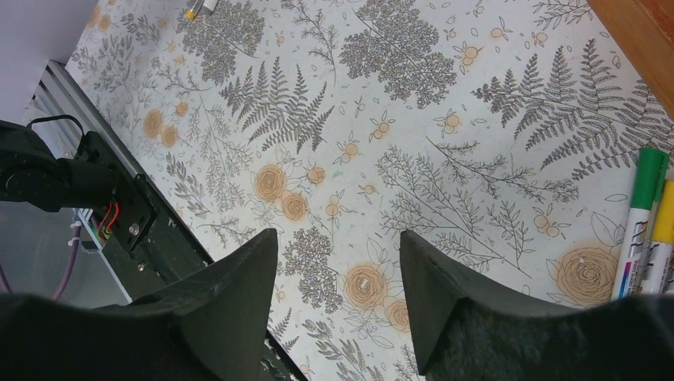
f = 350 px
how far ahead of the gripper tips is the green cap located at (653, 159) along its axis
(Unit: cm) ~8.0 cm
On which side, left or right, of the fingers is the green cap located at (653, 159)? right
